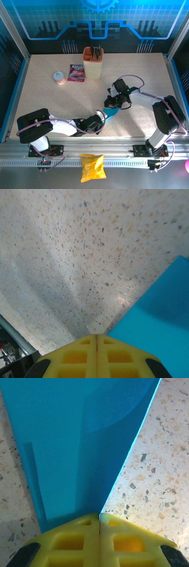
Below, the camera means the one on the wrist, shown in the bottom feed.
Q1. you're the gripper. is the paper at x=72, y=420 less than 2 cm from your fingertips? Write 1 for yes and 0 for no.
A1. 0

